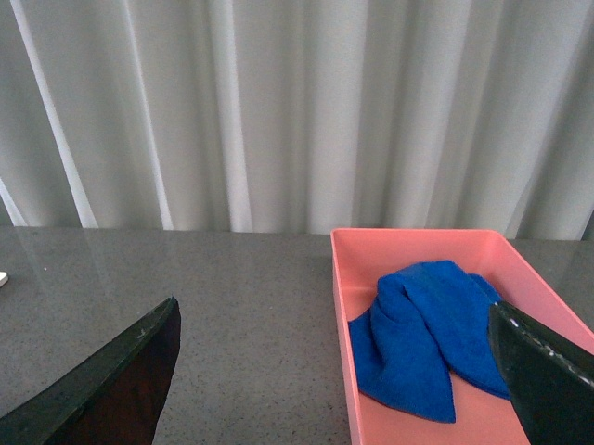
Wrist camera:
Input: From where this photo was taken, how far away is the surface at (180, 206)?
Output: Approx. 70.3 cm.
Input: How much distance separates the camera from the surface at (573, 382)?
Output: Approx. 7.2 cm.
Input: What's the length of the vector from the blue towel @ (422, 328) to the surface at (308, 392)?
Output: Approx. 14.9 cm.
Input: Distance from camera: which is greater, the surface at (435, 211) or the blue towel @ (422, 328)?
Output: The surface at (435, 211).
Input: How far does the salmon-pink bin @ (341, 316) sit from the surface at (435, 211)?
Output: Approx. 37.0 cm.
